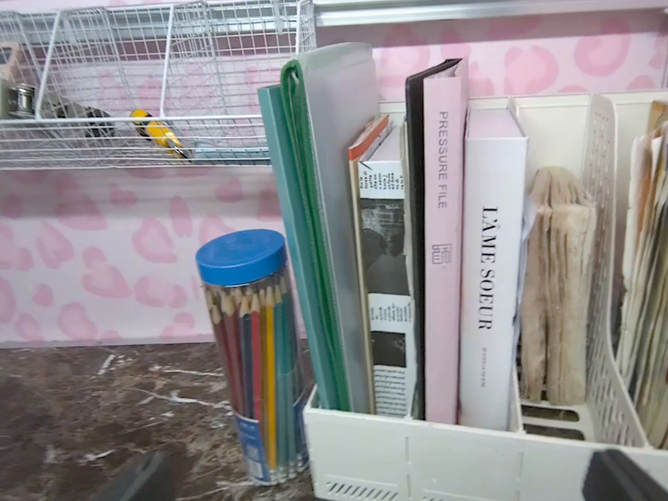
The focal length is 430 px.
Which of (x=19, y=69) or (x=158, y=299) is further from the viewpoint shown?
(x=158, y=299)

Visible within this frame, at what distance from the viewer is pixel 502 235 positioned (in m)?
0.307

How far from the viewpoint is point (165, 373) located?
0.557 meters

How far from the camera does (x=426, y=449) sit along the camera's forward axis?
32.2 cm

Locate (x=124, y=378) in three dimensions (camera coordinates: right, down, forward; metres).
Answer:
(-0.252, 0.145, 0.558)

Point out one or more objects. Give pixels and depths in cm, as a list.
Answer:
- file rack (494, 485): 31.7 cm

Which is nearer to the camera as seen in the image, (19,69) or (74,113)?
(74,113)

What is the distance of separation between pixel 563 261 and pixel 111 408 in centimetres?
49.8

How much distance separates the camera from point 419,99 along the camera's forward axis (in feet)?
0.783

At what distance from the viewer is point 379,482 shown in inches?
13.77

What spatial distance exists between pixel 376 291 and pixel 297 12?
28.0 centimetres

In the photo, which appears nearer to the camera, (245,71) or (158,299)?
(245,71)

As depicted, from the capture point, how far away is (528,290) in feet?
1.232

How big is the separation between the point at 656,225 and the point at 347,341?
0.782 feet

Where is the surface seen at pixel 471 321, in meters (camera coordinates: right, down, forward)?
(0.114, 0.053, 0.341)

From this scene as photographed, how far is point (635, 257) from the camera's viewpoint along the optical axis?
0.980 feet

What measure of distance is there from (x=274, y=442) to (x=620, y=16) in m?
0.532

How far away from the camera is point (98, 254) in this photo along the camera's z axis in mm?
634
